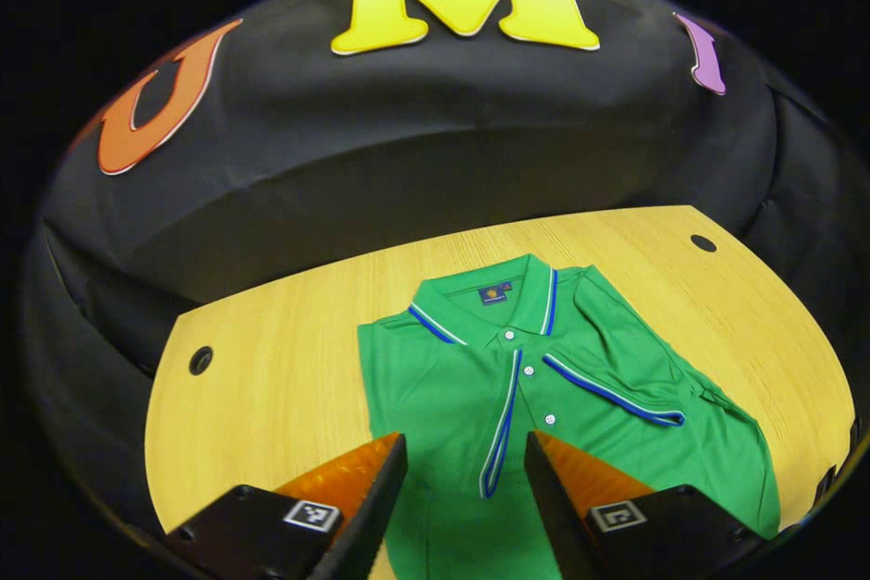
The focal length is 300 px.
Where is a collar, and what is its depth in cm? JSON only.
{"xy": [460, 328], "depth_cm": 29.5}
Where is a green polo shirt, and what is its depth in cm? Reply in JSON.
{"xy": [518, 351], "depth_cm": 27.0}
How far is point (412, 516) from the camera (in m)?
0.18
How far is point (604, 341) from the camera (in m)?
0.27
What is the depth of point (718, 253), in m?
0.35
